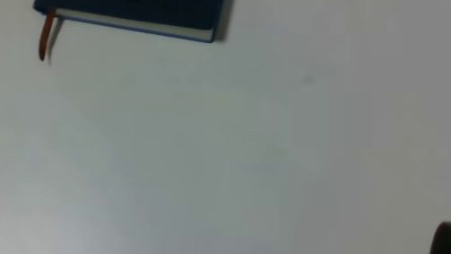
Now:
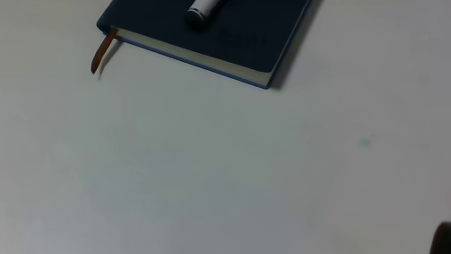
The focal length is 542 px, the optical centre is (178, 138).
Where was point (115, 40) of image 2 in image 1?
[56, 19]
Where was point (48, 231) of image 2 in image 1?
[41, 222]
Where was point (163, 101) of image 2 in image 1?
[116, 75]
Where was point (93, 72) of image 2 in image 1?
[42, 58]
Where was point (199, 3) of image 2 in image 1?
out of view
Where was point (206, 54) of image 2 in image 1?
[147, 20]
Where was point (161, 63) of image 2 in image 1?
[106, 35]
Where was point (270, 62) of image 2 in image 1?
[210, 19]
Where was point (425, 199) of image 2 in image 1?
[367, 123]
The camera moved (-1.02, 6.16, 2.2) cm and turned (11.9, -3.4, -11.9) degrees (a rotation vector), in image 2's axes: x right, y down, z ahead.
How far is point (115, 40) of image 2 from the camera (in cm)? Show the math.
In image 1: (56, 19)
Lens distortion: small
Corrected for the turn = (56, 19) rotated by (-11.9, 3.4, 11.9) degrees = (107, 115)
Disparity in y = 115 - 40 = 75 px
Pixels from centre = 115 - 138 = -23 px
Depth = (focal length · move down - pixels from centre · move ahead) / disparity = (542 · 6.16 - (-23) · 2.2) / 75 = (3338.72 - (-50.6)) / 75 = 3389.32 / 75 = 45.2 cm
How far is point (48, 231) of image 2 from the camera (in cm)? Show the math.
In image 1: (41, 222)
Lens distortion: small
Corrected for the turn = (41, 222) rotated by (-11.9, 3.4, 11.9) degrees = (42, 311)
Disparity in y = 311 - 231 = 80 px
Pixels from centre = 311 - 138 = 173 px
Depth = (focal length · move down - pixels from centre · move ahead) / disparity = (542 · 6.16 - 173 · 2.2) / 80 = (3338.72 - 380.6) / 80 = 2958.12 / 80 = 37.0 cm
